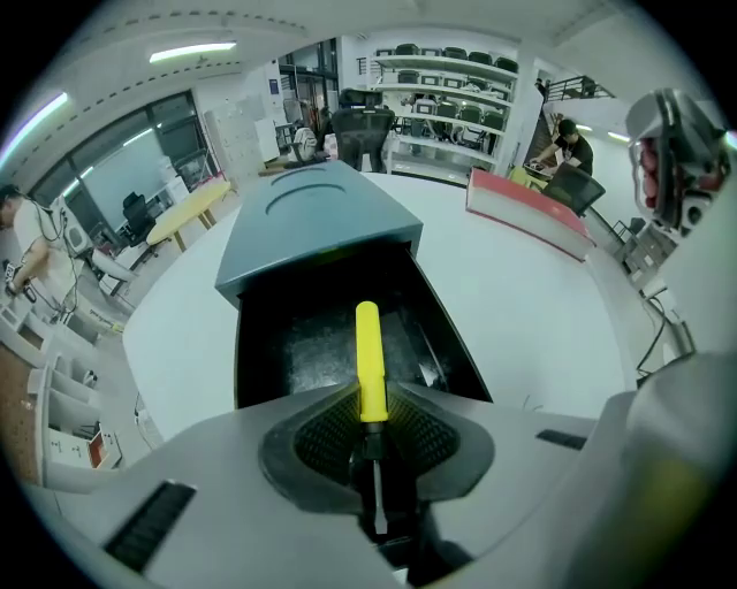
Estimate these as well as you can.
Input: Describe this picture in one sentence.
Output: A gripper holds a yellow-handled screwdriver over an open drawer on a white table, with people, chairs and shelves in the room behind.
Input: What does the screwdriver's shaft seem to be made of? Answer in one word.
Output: Metal
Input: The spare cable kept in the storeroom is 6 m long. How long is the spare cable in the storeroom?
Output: 6 m long
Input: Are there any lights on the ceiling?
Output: Yes, there are lit strip lights on the ceiling.
Input: The box at (x=314, y=217) is how far from the camera? Reply in plain English.
Output: The depth is 0.14 metres.
